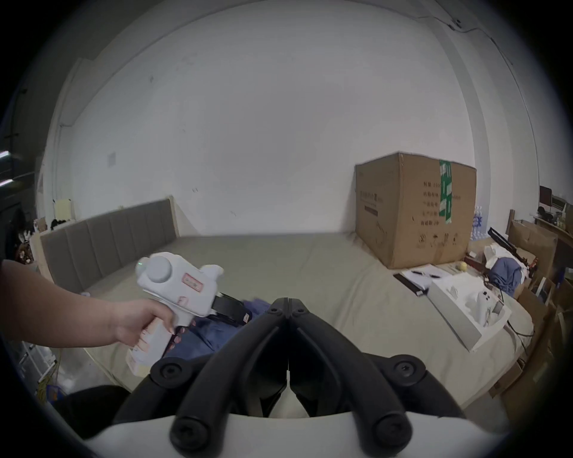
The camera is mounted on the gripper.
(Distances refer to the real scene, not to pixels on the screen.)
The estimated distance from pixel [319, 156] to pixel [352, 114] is 43.1 centimeters.
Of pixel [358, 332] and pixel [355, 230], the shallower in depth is pixel [358, 332].
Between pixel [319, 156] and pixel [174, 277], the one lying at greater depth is pixel [319, 156].
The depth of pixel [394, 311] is 39.8 centimeters.
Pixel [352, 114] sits 99.1 centimeters from the camera.
